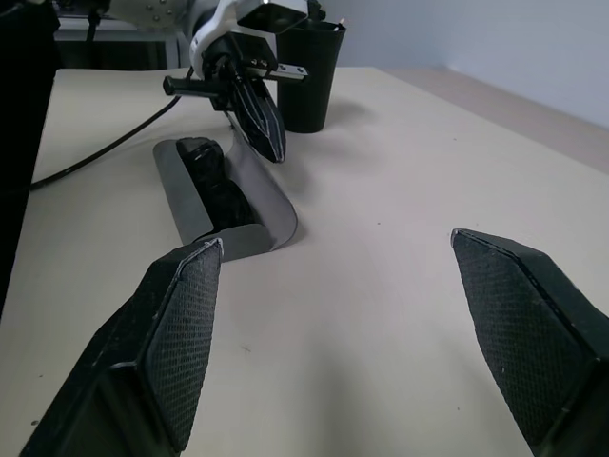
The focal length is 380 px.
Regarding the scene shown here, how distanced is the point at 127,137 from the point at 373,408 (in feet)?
1.172

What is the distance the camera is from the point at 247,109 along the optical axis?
0.987 ft

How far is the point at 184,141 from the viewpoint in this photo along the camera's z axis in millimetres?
349

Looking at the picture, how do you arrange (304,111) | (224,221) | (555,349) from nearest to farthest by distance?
(555,349) → (224,221) → (304,111)

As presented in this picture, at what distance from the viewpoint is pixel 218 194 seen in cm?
30.7

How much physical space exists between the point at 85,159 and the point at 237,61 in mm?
177

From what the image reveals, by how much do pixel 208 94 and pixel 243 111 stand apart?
0.112 feet

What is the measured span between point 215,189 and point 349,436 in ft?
0.697

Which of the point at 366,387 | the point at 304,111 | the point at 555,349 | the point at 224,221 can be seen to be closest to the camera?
the point at 555,349

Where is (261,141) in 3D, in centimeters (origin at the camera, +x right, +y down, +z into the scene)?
(-3.0, -7.0, 30.0)

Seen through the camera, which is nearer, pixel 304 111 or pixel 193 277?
pixel 193 277

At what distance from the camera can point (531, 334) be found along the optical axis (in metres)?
0.067

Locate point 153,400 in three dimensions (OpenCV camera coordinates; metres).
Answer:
(-0.024, 0.028, 0.060)

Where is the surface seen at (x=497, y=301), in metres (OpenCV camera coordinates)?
(0.042, 0.016, 0.079)

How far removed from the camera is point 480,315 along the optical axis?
3.44 inches

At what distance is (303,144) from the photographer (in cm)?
43.1

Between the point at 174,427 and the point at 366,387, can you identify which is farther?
the point at 366,387

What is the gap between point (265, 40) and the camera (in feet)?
1.044

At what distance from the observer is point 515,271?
73 mm

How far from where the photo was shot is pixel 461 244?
0.097 m

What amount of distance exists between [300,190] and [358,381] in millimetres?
198

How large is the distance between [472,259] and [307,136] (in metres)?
0.379
